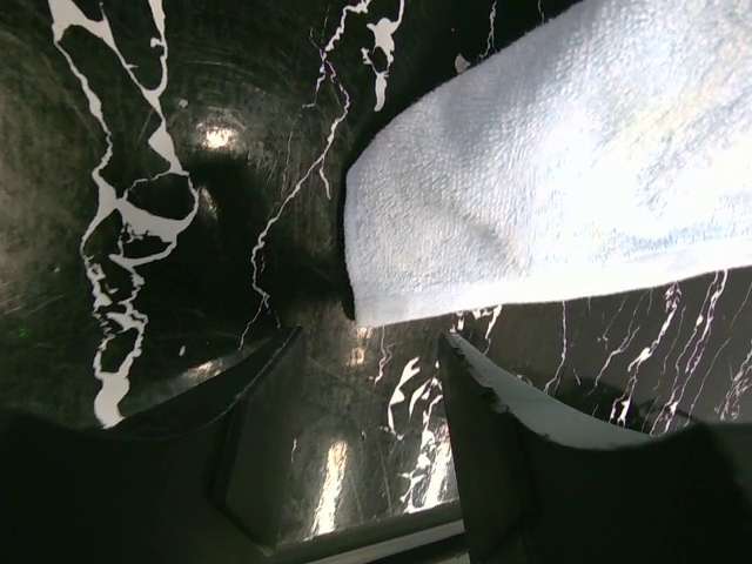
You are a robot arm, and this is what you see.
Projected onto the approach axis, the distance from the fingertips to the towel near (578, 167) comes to 1.3 in.
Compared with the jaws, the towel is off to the right.
